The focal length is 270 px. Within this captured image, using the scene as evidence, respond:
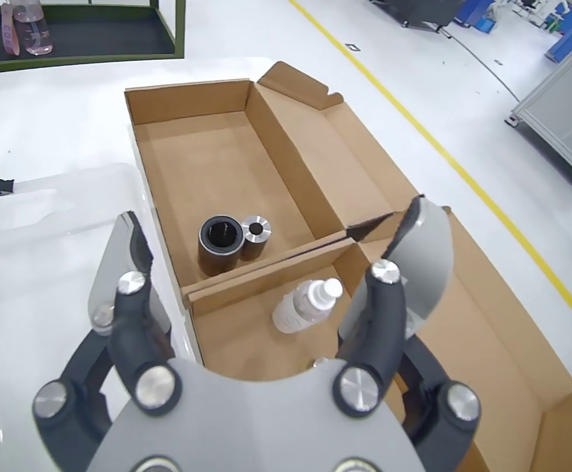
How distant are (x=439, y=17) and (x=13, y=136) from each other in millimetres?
4499

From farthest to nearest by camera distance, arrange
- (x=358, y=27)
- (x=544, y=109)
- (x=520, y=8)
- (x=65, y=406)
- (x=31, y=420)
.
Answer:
(x=520, y=8), (x=358, y=27), (x=544, y=109), (x=31, y=420), (x=65, y=406)

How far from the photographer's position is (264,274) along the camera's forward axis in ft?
0.996

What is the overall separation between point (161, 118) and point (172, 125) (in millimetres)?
21

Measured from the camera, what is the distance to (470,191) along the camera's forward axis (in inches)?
66.42

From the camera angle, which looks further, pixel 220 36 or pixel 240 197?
pixel 220 36

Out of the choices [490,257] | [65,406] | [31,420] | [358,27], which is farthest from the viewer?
[358,27]

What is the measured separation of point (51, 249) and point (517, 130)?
11.377ft

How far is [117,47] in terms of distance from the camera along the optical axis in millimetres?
754

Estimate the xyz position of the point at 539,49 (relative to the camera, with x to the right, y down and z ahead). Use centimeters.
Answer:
(527.3, -377.6, 499.4)

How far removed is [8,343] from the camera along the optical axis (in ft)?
0.854

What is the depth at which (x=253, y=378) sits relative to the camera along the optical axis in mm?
315

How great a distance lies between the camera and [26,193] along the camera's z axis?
0.245 metres

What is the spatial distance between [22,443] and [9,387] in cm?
5.3

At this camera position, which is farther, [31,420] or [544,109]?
[544,109]

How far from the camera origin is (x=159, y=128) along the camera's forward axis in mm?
427

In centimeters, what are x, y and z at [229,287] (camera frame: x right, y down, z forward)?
(-6.1, 5.4, 28.6)

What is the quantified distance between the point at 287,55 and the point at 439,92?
58.12 inches

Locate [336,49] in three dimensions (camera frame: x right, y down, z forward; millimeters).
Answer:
(425, -1585, 2132)

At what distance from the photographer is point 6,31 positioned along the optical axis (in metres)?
0.586

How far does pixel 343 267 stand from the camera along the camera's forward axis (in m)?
0.387

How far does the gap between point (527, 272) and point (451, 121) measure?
1262 mm
